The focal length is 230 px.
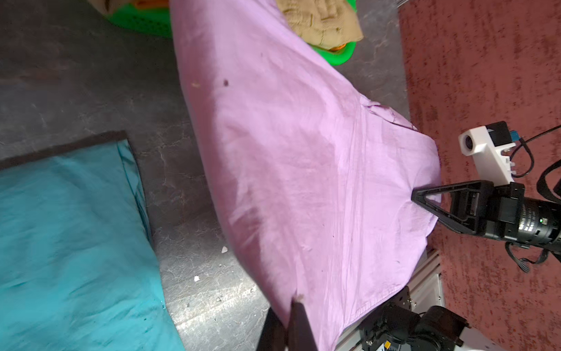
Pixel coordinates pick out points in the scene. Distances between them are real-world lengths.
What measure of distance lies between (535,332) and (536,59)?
61.8 centimetres

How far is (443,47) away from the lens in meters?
0.63

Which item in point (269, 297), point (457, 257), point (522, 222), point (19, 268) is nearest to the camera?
point (269, 297)

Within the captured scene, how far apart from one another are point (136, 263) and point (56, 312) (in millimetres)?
70

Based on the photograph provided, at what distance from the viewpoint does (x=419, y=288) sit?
24.73 inches

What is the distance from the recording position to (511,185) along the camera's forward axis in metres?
0.28

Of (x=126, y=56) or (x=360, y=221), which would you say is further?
(x=126, y=56)

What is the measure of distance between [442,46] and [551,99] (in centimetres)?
26.8

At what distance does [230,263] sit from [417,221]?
0.897ft

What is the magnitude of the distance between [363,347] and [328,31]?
557mm

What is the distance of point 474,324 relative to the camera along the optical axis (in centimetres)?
65.5

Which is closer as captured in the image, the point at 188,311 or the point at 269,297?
the point at 269,297

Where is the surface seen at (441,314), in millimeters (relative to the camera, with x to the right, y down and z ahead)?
(321, 260, 440)

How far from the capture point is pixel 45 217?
0.21 metres

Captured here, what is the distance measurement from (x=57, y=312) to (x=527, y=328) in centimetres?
94.6

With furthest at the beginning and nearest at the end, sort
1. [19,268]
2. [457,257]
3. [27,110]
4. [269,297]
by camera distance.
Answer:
[457,257], [27,110], [19,268], [269,297]

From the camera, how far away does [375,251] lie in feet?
0.87

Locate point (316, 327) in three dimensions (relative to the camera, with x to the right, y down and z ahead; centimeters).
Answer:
(2.5, 9.9, 15.5)

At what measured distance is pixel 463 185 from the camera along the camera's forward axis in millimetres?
303

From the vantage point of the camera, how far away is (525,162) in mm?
530

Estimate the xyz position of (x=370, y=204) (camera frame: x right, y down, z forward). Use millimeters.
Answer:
(103, 31, 260)

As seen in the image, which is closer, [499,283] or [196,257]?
[196,257]

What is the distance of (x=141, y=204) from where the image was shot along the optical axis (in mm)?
262
